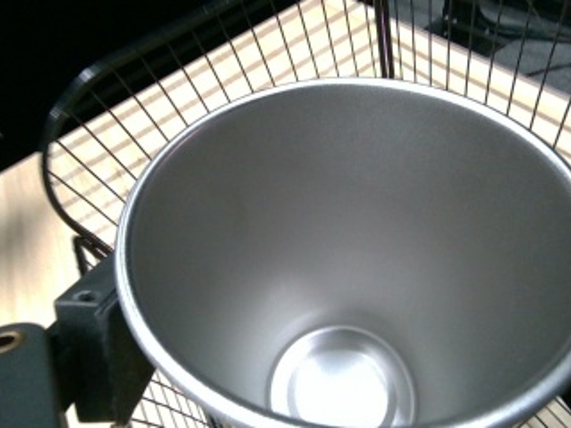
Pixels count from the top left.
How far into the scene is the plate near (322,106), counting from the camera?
plate not found
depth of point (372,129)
3.6 inches
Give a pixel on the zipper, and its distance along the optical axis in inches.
not in view
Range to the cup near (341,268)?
4.8 inches
